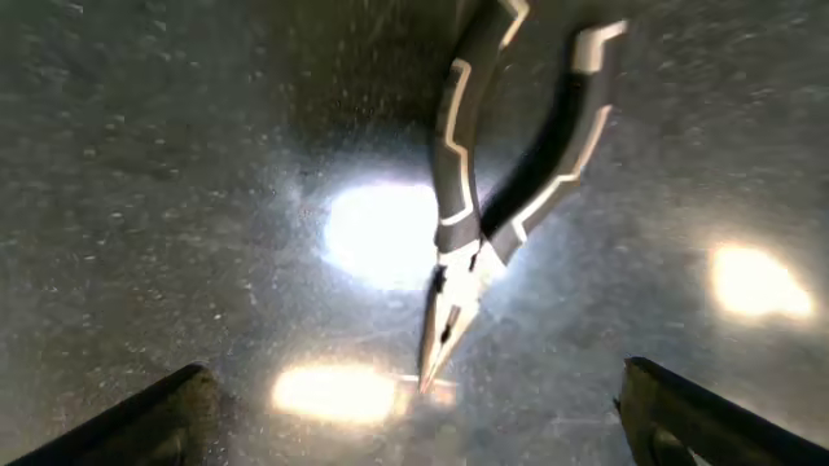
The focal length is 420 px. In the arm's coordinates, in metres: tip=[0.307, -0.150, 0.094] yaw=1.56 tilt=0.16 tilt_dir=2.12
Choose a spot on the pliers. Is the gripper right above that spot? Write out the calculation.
Pliers: at (473, 221)
Spot straight below the gripper: (390, 240)
Error right in the picture ≈ 0.035 m
Error up in the picture ≈ 0.008 m
Picture right, in the arm's axes = (cos(yaw), sin(yaw)) = (cos(1.56), sin(1.56)) = (0.011, 1.000)
Picture up, in the arm's axes = (-sin(yaw), cos(yaw)) = (-1.000, 0.011)
Move = error right × picture right + error up × picture up = 0.035 × (0.011, 1.000) + 0.008 × (-1.000, 0.011) = (-0.008, 0.035) m
Target = tip + move = (0.307, -0.150) + (-0.008, 0.035) = (0.299, -0.115) m
Distance to move = √((-0.008)² + 0.035²) = 0.036 m
Lined up (within 0.02 m)? 0.036 ≥ 0.02, so no
